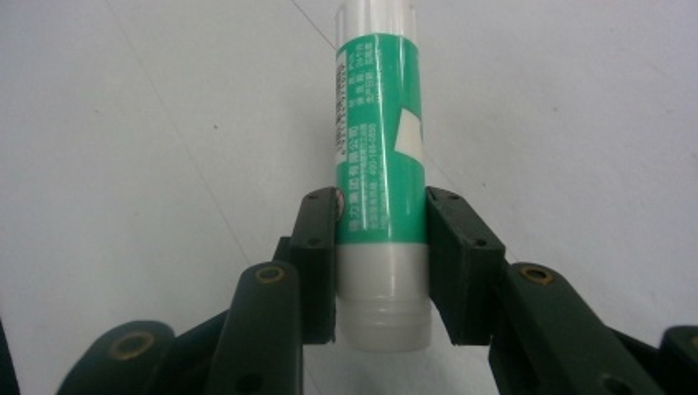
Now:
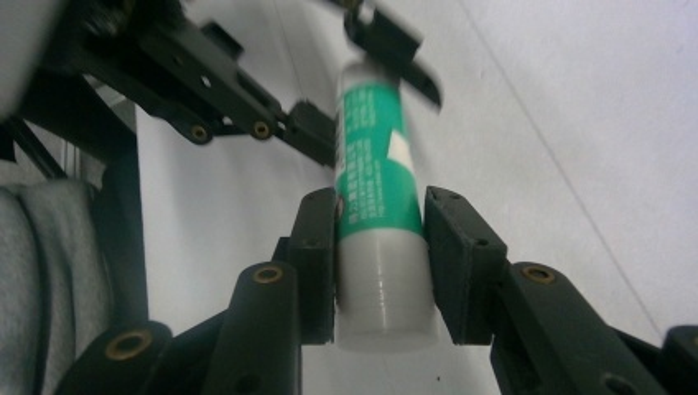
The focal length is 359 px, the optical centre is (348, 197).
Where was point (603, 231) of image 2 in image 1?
[312, 19]
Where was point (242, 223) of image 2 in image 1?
[53, 82]
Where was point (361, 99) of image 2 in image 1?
moved
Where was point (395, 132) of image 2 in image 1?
moved
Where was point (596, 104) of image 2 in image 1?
out of view
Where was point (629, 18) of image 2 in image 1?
out of view
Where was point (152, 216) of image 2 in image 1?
out of view
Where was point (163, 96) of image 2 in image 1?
moved
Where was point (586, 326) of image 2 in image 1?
on the gripper
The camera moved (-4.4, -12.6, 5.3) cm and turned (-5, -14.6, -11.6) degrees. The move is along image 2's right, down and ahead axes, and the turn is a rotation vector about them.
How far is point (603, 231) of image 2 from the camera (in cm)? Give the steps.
Same point in image 1: (312, 19)
Lens distortion: small
Corrected for the turn = (312, 19) rotated by (5, 14.6, 11.6) degrees = (447, -20)
Parallax in y = -20 - 231 = -251 px
Pixels from centre = -20 - 197 = -217 px
Depth = (focal length × move down - pixels from centre × move ahead) / parallax = (359 × (-12.6) - (-217) × 5.3) / (-251) = (-4523.4 - (-1150.1)) / (-251) = -3373.3 / (-251) = 13.4 cm
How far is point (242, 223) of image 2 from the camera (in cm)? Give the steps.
Same point in image 1: (53, 82)
Lens distortion: small
Corrected for the turn = (53, 82) rotated by (5, 14.6, 11.6) degrees = (202, 23)
Parallax in y = 23 - 223 = -200 px
Pixels from centre = 23 - 197 = -174 px
Depth = (focal length × move down - pixels from centre × move ahead) / parallax = (359 × (-12.6) - (-174) × 5.3) / (-200) = (-4523.4 - (-922.2)) / (-200) = -3601.2 / (-200) = 18.0 cm
